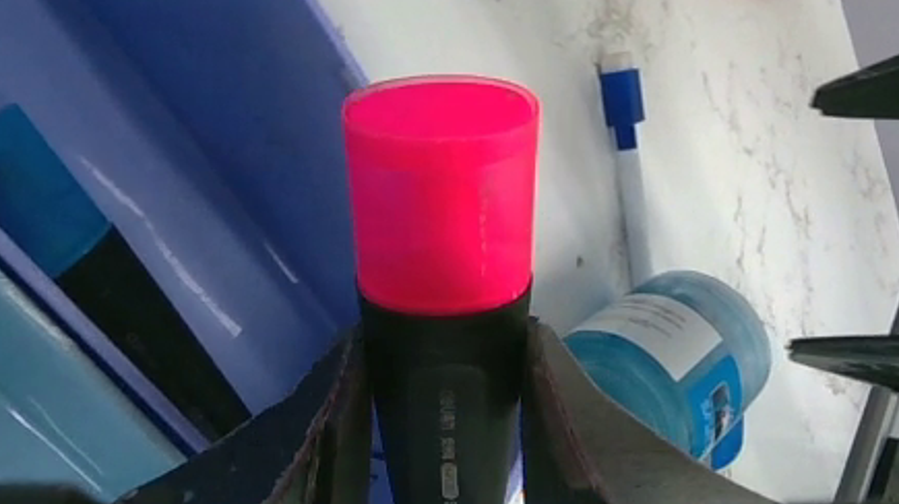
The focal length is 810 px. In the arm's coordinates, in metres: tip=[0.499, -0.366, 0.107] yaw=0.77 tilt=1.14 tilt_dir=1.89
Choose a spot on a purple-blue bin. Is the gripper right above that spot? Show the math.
Purple-blue bin: pixel (246, 54)
Spot straight below the gripper: (218, 331)
Offset right in the picture ≈ -0.019 m (as if seen from straight overhead; perspective puts the point's pixel right of the landing spot)
Offset up in the picture ≈ 0.060 m
Picture right, in the arm's axes = (cos(yaw), sin(yaw)) = (cos(0.77), sin(0.77)) = (0.718, 0.696)
Picture up, in the arm's axes = (-sin(yaw), cos(yaw)) = (-0.696, 0.718)
Move = offset right · picture right + offset up · picture up = -0.019 · (0.718, 0.696) + 0.060 · (-0.696, 0.718) = (-0.055, 0.030) m
Goal = tip + move = (0.499, -0.366) + (-0.055, 0.030) = (0.444, -0.336) m
Length of the move = √((-0.055)² + 0.030²) = 0.063 m
Lined up (within 0.02 m)? 0.063 ≥ 0.02, so no
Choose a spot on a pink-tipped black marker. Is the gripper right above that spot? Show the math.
Pink-tipped black marker: pixel (439, 207)
Spot straight below the gripper: (218, 331)
Offset right in the picture ≈ -0.029 m (as if seen from straight overhead; perspective puts the point's pixel right of the landing spot)
Offset up in the picture ≈ 0.020 m
Picture right, in the arm's axes = (cos(yaw), sin(yaw)) = (cos(0.77), sin(0.77)) = (0.718, 0.696)
Picture up, in the arm's axes = (-sin(yaw), cos(yaw)) = (-0.696, 0.718)
Move = offset right · picture right + offset up · picture up = -0.029 · (0.718, 0.696) + 0.020 · (-0.696, 0.718) = (-0.035, -0.006) m
Goal = tip + move = (0.499, -0.366) + (-0.035, -0.006) = (0.464, -0.372) m
Length of the move = √((-0.035)² + (-0.006)²) = 0.036 m
Lined up (within 0.02 m)? 0.036 ≥ 0.02, so no
